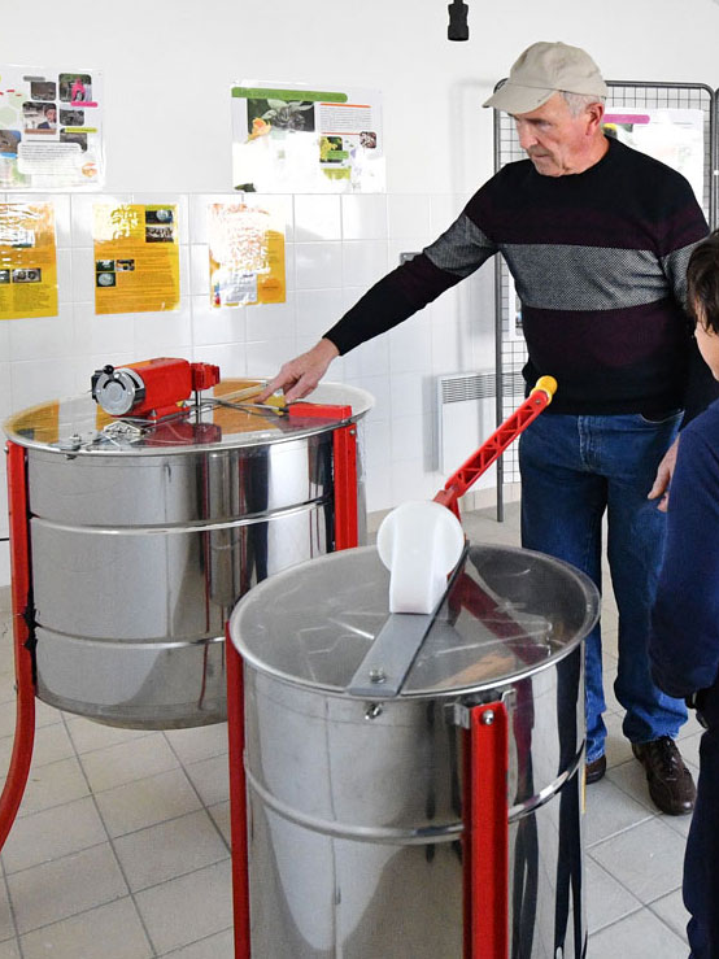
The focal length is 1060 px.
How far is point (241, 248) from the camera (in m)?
3.596
